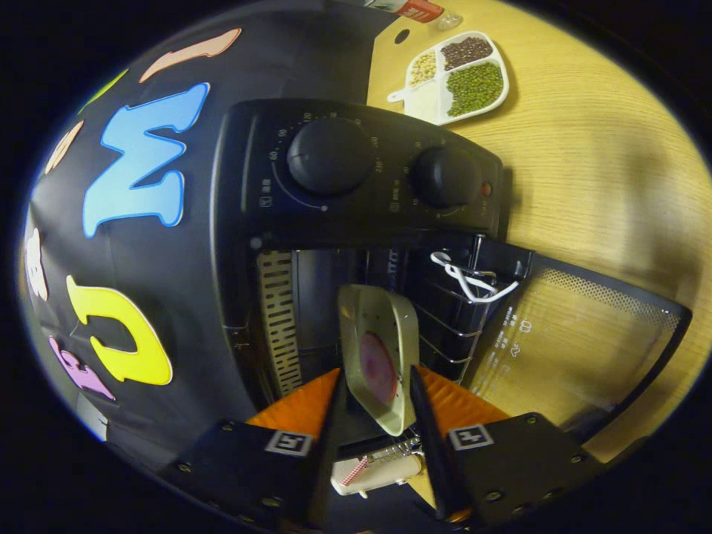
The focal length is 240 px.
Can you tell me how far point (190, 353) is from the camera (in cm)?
39.7

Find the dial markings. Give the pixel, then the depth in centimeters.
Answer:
(280, 178), 8.9 centimeters

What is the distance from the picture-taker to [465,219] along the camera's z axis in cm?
12.8

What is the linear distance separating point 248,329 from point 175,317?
41.2 cm

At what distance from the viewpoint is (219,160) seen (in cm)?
7.9

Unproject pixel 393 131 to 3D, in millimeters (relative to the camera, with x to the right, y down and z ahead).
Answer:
(17, -76, 99)

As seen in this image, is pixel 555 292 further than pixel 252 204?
Yes

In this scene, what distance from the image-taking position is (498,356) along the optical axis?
154 mm

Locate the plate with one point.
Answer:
(377, 355)

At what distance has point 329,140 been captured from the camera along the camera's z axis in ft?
0.27

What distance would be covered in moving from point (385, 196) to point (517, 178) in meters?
0.11

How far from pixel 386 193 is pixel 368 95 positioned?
412 mm

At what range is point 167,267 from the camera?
0.34 m

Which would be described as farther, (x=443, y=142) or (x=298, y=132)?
(x=443, y=142)

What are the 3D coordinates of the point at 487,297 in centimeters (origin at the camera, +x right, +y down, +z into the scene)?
(6.9, 1.8, 11.0)

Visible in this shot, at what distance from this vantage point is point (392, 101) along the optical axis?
237 mm

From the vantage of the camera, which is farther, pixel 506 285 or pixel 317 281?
pixel 317 281

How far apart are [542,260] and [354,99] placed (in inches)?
17.84

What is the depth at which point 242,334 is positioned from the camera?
0.344 ft
